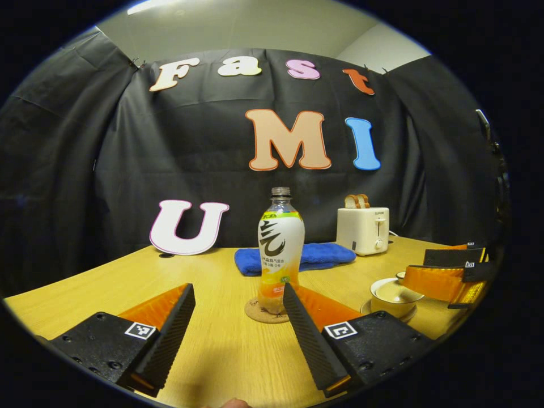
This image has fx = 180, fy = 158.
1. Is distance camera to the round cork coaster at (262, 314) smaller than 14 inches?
yes
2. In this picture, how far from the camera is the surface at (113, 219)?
~21.1 inches
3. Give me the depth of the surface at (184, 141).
~25.3 inches
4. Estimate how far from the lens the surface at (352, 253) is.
~17.4 inches
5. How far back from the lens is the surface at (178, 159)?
~25.2 inches
